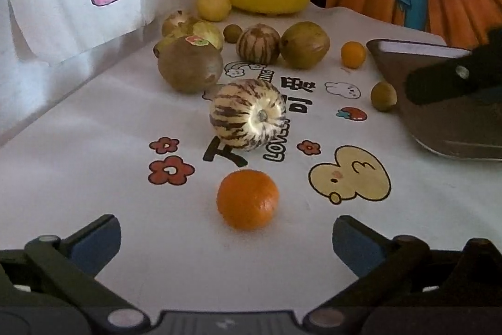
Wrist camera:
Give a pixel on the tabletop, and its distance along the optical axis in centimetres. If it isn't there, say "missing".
(38,184), 20.2 centimetres
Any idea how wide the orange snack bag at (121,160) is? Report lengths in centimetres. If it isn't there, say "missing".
missing
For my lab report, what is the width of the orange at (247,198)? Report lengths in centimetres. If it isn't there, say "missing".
3.3 centimetres
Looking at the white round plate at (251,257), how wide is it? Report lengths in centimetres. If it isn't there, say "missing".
missing
